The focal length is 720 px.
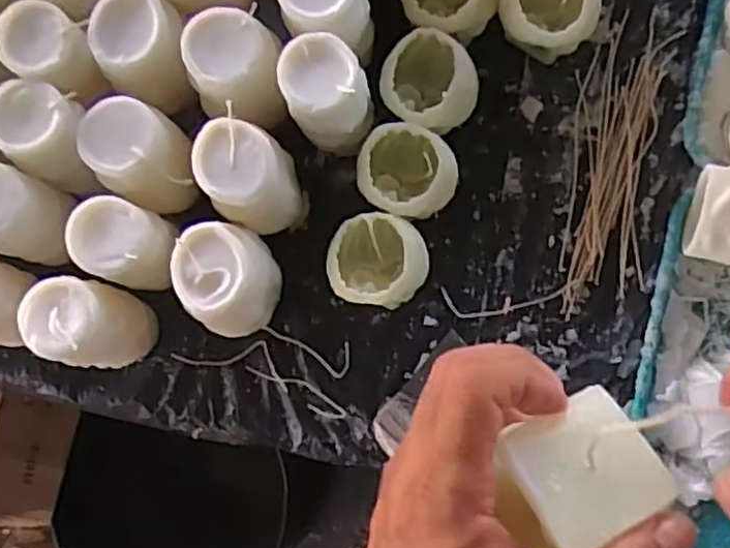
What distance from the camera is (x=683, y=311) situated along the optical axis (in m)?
0.570

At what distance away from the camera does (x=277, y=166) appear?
0.550 m

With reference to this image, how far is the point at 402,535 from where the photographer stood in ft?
0.793

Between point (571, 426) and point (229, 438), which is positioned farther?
point (229, 438)

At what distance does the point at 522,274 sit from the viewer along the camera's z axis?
59.9cm

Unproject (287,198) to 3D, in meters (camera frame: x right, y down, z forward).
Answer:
(-0.059, -0.058, 0.570)

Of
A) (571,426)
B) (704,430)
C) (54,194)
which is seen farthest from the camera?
(54,194)

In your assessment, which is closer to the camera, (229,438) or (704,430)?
(704,430)

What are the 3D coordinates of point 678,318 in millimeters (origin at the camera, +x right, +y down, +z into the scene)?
(253, 36, 568)

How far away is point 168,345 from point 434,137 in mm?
285

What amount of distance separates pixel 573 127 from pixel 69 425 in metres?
0.703

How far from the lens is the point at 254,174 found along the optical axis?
535 millimetres

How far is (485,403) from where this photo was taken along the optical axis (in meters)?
0.238

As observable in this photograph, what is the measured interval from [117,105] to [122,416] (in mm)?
259

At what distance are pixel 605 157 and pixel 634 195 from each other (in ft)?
0.131

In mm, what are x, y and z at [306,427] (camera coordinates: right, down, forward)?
(-48, 128, 600)

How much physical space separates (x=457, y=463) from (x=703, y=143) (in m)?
0.461

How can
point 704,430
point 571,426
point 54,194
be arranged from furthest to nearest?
point 54,194, point 704,430, point 571,426

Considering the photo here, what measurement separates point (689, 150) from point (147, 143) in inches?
16.63

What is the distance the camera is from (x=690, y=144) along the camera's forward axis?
0.578 m

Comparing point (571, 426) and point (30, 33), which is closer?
point (571, 426)

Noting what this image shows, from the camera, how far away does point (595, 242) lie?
59.0cm

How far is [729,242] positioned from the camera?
527 mm
